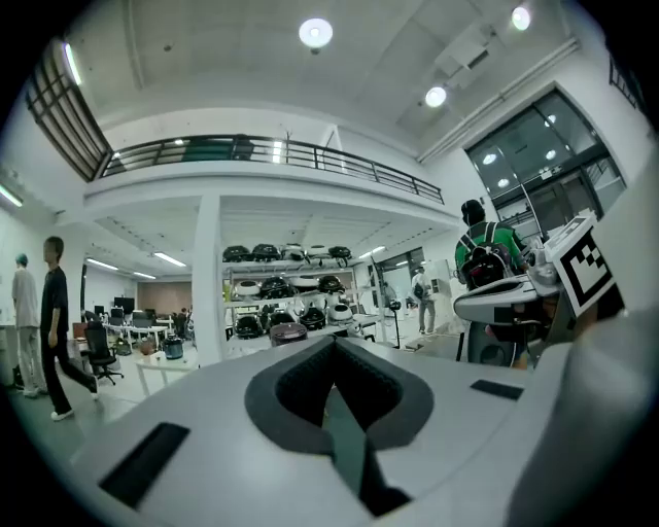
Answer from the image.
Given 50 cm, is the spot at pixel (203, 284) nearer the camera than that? No.
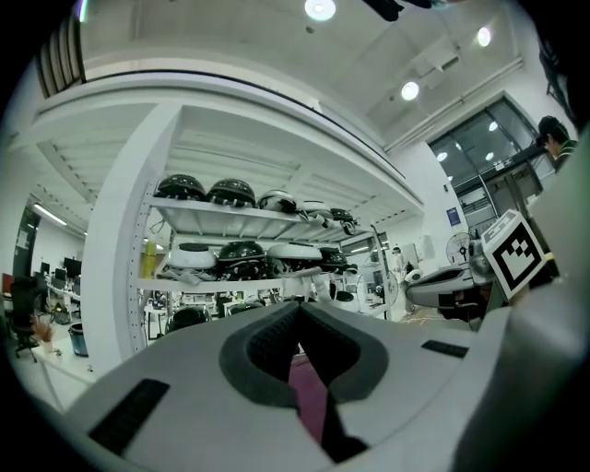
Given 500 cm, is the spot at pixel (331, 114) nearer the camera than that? Yes.
